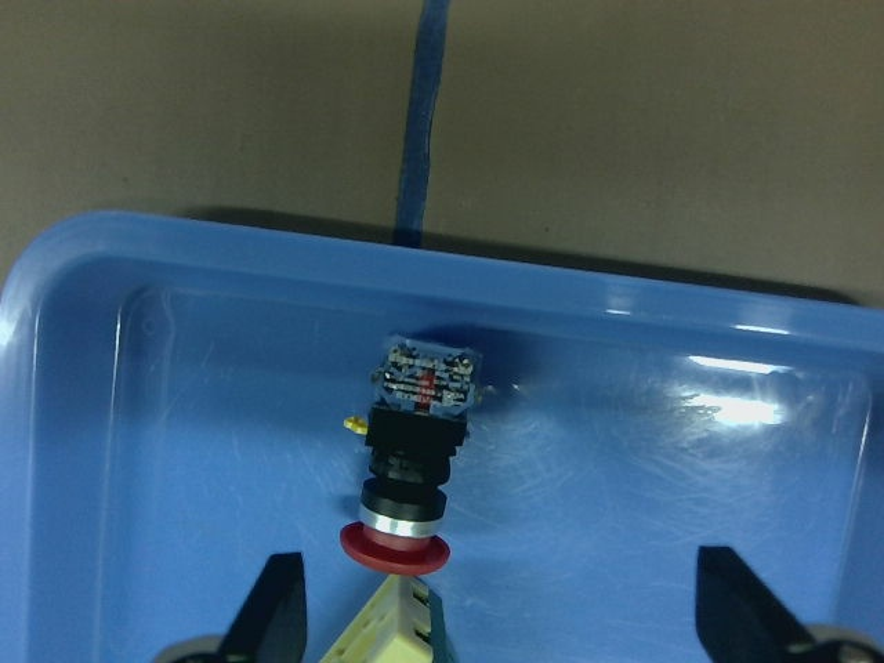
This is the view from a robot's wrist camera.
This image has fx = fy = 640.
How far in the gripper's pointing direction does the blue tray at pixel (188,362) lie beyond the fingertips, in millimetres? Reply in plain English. The approach depth from the fingertips to the blue tray at pixel (188,362) is about 75 millimetres.
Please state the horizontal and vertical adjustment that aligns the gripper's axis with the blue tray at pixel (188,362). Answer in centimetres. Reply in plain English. In the end effector's frame, pointing the fingers straight at the blue tray at pixel (188,362) calls for a shift of 10.6 centimetres to the left and 3.9 centimetres up.
